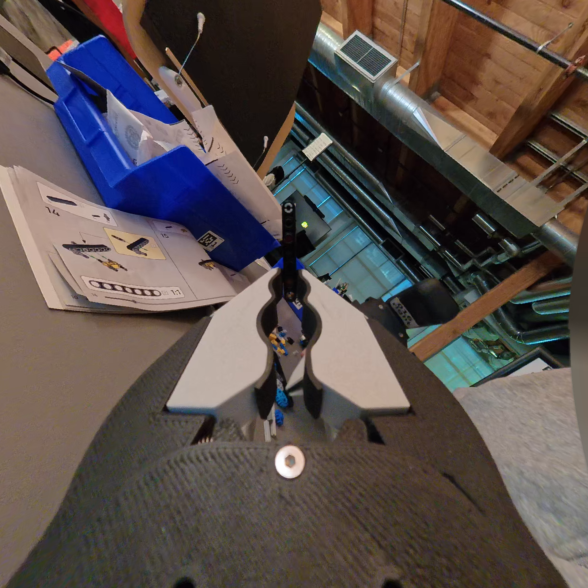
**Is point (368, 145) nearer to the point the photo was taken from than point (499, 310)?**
No.

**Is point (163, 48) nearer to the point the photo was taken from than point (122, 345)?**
No.

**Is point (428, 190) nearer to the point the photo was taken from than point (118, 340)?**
No.

